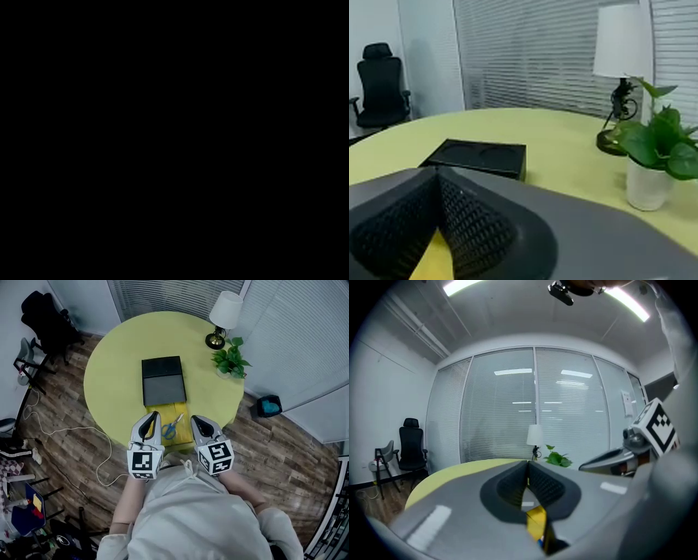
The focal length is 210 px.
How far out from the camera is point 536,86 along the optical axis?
103.3 centimetres

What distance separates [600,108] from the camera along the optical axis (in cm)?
88.8

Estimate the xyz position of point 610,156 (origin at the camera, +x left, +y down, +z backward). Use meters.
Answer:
(-0.233, 0.051, -0.608)

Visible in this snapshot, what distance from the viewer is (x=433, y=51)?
1481 mm

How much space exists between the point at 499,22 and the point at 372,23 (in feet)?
5.829

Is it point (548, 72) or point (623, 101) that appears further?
point (548, 72)

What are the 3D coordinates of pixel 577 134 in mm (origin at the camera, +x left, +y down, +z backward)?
(-178, -14, -744)

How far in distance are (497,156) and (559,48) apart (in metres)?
0.624

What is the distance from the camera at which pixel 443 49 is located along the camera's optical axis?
4.503ft

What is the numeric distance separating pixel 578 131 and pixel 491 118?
0.355 m

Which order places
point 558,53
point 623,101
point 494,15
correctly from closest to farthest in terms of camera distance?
point 623,101 → point 558,53 → point 494,15

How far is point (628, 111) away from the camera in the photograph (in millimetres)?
601

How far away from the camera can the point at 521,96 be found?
1.112 m

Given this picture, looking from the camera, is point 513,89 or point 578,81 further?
point 513,89

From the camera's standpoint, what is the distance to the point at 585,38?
796 mm

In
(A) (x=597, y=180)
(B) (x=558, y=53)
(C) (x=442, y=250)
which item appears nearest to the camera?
(C) (x=442, y=250)

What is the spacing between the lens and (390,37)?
1829 millimetres

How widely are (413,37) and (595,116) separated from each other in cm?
173.0

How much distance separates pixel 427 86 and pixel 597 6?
1.573 meters

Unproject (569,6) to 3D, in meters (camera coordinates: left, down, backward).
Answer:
(-0.225, -0.516, -0.766)

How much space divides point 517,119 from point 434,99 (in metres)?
1.157

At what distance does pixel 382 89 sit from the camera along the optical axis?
73.57 inches

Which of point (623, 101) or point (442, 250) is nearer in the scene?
point (442, 250)
